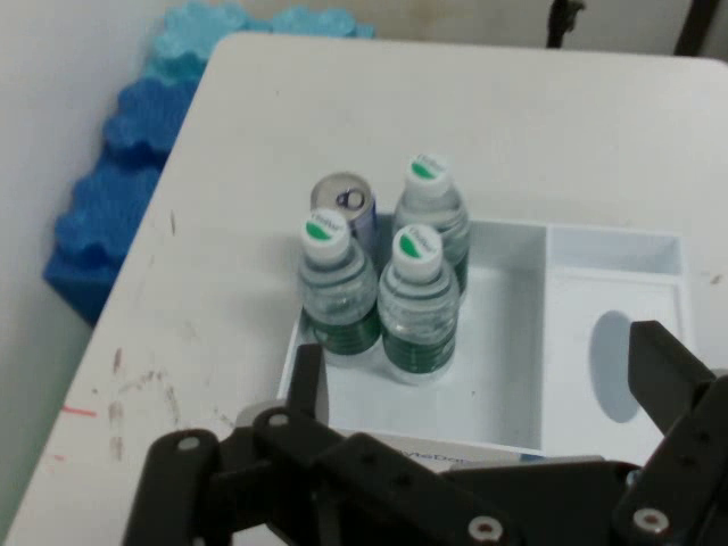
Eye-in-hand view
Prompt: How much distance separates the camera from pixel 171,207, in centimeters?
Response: 70.5 cm

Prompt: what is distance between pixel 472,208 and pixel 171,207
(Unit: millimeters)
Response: 306 mm

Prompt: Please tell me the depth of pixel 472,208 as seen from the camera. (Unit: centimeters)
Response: 68.4 cm

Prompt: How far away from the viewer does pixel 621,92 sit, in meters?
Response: 0.750 m

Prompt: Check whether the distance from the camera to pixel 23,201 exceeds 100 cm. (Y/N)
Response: N

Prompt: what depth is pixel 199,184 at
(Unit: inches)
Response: 28.3 in

